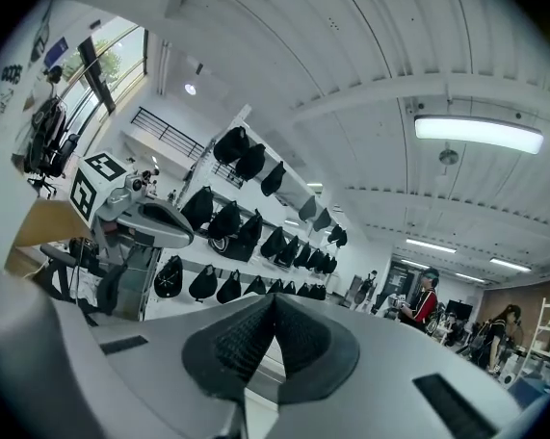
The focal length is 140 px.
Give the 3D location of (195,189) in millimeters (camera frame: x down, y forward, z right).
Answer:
(-167, 732, -436)

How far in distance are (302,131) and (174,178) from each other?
6157mm

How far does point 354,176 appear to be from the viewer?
2474 millimetres

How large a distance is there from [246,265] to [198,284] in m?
0.403

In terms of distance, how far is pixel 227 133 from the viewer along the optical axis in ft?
2.500

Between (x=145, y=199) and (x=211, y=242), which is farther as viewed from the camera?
(x=211, y=242)

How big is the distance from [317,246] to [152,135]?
7.576 metres

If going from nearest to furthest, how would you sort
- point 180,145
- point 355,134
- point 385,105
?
point 385,105 → point 355,134 → point 180,145

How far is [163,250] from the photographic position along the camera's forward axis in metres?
0.666

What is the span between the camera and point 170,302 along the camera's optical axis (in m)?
0.714

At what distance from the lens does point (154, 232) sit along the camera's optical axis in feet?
0.528

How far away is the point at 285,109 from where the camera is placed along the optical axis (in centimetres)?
172.3

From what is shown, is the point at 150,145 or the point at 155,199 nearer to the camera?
the point at 155,199

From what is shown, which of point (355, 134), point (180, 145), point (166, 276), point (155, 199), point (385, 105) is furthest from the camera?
point (180, 145)

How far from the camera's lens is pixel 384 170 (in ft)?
6.346

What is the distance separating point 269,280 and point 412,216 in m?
3.404

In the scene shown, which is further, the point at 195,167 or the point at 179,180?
the point at 179,180

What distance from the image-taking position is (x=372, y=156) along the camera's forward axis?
5.996 ft

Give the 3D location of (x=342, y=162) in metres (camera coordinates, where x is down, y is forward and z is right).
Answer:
(-0.991, 2.278, 1.152)

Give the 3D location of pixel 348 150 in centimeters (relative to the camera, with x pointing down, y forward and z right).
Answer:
(-106.4, 198.0, 111.6)

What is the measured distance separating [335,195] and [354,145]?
3.905ft

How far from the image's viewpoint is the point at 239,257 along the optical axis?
1.126m

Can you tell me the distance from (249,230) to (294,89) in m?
1.737
